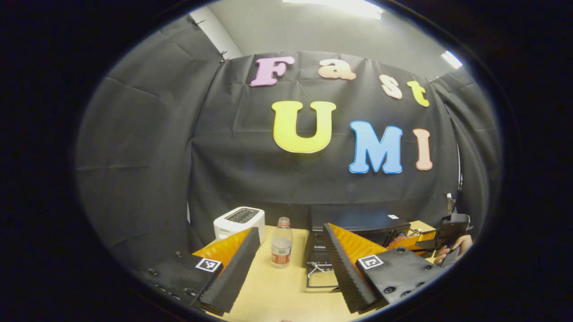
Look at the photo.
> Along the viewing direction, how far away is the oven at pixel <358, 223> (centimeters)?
37.9 cm
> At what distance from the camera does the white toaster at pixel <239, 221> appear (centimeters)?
43.5 cm
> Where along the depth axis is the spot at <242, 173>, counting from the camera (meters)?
0.756 m
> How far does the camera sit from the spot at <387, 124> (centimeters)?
70.1 cm
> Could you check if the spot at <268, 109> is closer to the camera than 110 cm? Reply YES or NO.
YES
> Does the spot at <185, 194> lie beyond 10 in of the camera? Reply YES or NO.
YES
